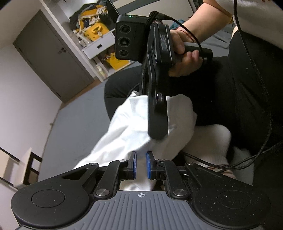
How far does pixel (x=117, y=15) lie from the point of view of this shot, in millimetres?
1355 mm.
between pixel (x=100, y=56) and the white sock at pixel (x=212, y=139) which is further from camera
Pixel (x=100, y=56) is the farther one.
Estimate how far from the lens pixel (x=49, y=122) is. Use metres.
The depth is 2.072 m.
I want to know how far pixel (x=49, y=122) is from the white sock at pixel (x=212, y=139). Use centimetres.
259.2 cm
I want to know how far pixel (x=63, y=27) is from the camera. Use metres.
Close to 1.273 m.
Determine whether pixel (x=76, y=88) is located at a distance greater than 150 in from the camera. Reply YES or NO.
NO
